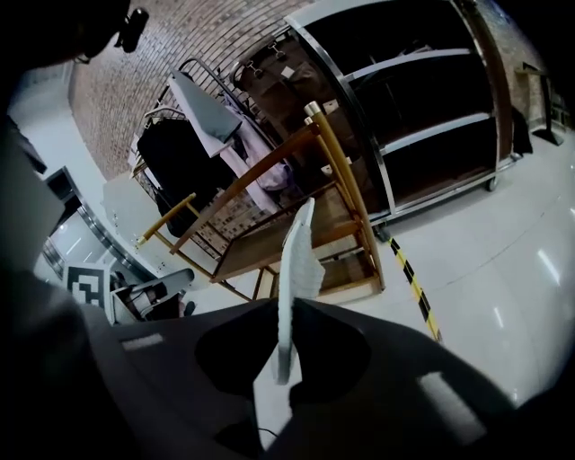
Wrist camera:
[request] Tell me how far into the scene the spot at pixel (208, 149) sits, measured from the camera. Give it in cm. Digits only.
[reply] 47.5
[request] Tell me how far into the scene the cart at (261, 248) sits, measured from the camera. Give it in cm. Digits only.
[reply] 51.6
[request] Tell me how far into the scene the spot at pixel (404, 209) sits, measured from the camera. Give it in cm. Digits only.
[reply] 51.5
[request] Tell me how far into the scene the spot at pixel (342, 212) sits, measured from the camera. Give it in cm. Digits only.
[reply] 35.9
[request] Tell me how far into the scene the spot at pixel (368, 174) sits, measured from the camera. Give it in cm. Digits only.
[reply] 48.2
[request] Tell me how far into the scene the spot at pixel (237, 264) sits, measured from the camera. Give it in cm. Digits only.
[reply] 52.7
